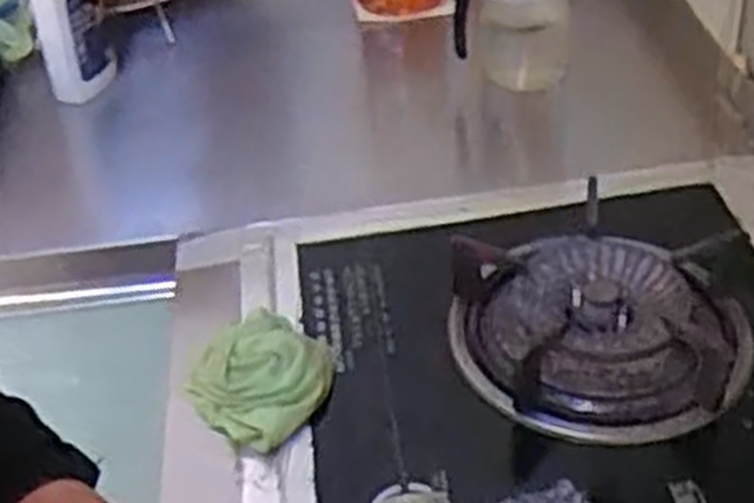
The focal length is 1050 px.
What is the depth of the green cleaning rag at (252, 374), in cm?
71.7
